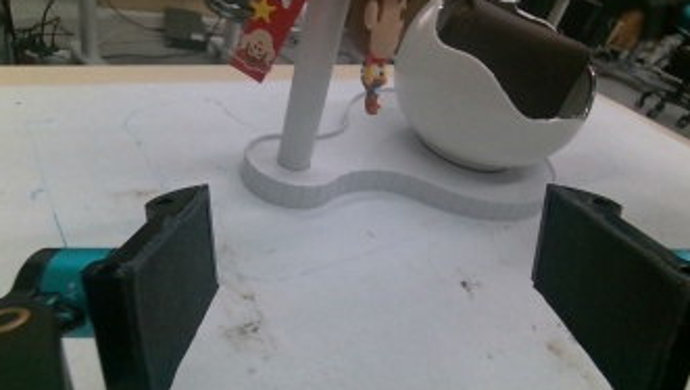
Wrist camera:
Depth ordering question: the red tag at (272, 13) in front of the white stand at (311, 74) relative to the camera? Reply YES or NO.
YES
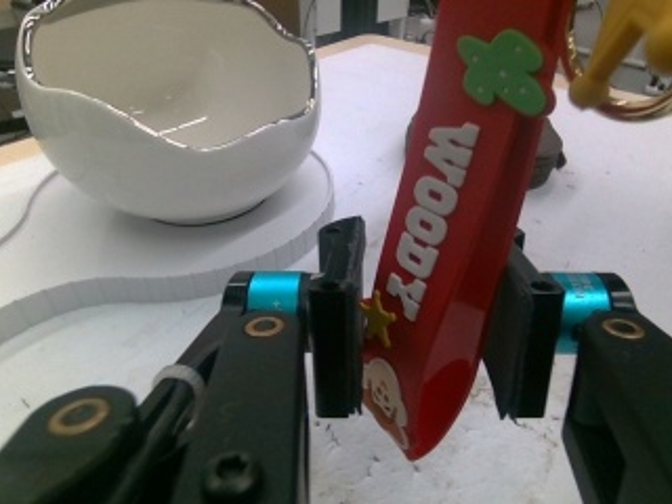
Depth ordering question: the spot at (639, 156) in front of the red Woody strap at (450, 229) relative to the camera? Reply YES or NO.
NO
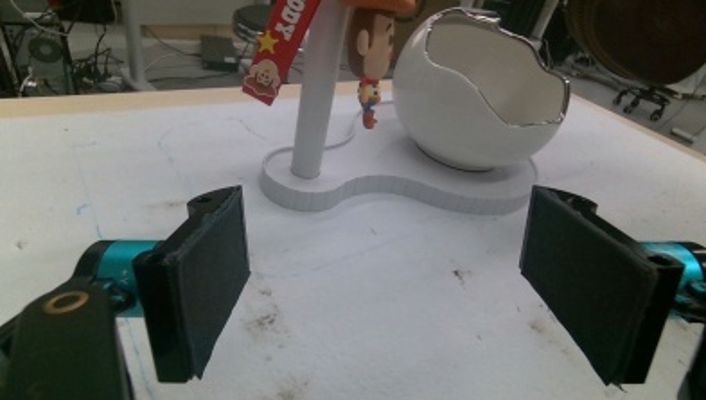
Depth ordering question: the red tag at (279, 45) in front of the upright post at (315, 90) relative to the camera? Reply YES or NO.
YES
